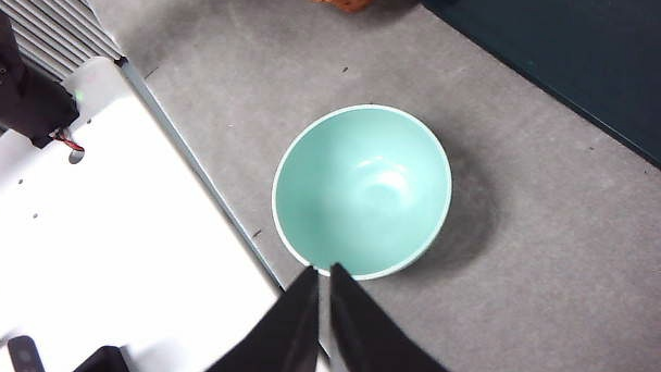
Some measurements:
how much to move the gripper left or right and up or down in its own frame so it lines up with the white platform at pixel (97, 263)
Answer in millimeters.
It's 198 millimeters to the left and 168 millimeters down in the gripper's frame.

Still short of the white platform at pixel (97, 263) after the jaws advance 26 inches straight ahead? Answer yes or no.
No

